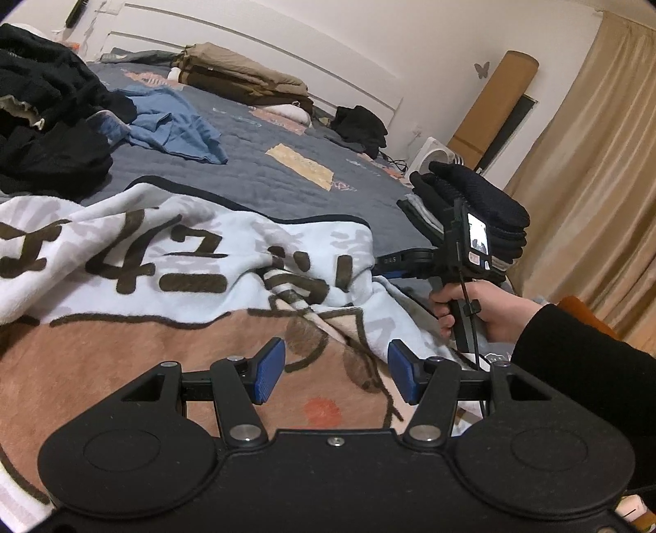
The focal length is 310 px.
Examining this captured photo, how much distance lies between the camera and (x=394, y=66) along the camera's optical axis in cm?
154.0

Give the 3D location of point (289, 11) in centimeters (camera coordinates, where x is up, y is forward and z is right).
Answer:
(133.0, 114.6, -24.4)

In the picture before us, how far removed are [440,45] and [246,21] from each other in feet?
3.99

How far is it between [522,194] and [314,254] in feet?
5.50

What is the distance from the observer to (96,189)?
11.17 inches

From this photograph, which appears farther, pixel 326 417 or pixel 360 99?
pixel 360 99

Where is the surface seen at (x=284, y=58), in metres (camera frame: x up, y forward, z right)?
(1.083, 1.290, -0.269)

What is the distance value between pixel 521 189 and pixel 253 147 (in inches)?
61.49

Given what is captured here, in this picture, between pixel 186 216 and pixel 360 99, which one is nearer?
pixel 186 216

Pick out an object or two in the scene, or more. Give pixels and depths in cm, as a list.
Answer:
- towel [163,287]: 23.1 cm
- headboard [286,61]: 130.3 cm
- bed [262,172]: 60.5 cm
- blue shirt [176,127]: 49.2 cm

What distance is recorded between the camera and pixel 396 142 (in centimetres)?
191.0

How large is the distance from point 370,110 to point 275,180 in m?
1.33

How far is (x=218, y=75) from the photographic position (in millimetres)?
1004

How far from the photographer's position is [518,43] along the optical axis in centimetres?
150.0

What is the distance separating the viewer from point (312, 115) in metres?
1.46

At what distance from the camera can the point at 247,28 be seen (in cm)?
111.9

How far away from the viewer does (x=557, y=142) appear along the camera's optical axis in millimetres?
1346

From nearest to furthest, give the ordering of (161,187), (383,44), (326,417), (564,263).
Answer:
(326,417) < (161,187) < (564,263) < (383,44)
